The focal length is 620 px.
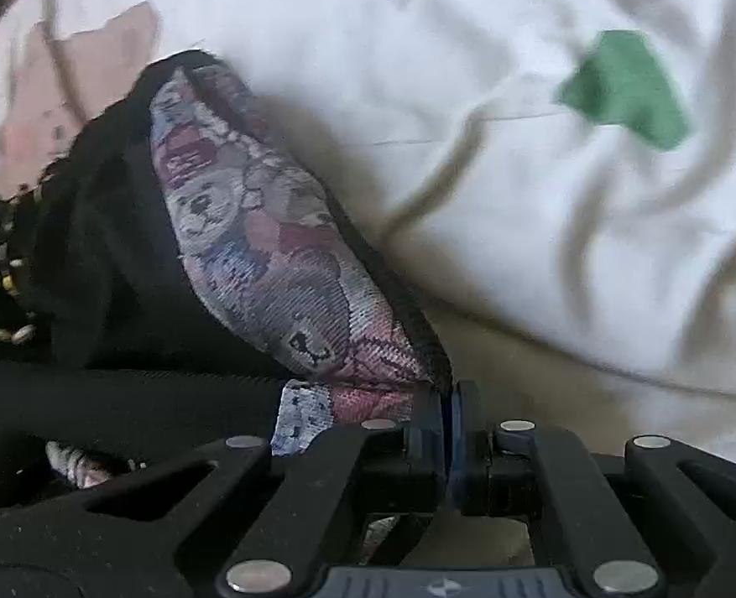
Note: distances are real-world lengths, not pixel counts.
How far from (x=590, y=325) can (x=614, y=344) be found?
10 millimetres

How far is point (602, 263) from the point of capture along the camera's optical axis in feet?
0.626

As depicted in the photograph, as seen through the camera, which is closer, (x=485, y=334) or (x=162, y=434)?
(x=162, y=434)

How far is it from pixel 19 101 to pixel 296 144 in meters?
0.315

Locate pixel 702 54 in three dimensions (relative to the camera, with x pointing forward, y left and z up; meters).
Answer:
(0.177, -0.112, 0.082)

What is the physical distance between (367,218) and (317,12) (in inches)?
4.65

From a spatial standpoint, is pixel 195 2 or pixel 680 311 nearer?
pixel 680 311

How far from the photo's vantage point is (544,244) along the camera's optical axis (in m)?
0.203

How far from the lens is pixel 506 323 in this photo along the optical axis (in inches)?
8.14

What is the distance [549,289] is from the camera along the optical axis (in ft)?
0.651

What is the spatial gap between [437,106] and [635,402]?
137mm

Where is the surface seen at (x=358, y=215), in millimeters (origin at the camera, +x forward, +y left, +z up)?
(246, 4, 33)

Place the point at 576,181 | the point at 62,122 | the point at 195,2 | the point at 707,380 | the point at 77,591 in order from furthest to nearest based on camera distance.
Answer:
the point at 62,122 → the point at 195,2 → the point at 576,181 → the point at 707,380 → the point at 77,591

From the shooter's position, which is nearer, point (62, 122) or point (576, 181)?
point (576, 181)

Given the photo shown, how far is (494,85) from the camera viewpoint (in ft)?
0.742

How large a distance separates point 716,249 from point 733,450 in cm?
6.2

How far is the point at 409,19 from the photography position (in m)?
0.253

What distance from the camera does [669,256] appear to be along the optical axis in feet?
0.586

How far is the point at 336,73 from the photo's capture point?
26.9cm

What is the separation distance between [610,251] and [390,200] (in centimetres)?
8.8

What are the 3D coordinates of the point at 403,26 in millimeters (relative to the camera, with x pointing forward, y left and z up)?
(254, -13, 119)

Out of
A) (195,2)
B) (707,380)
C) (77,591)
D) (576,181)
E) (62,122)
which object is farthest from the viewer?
(62,122)

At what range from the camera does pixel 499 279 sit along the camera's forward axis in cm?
21.0
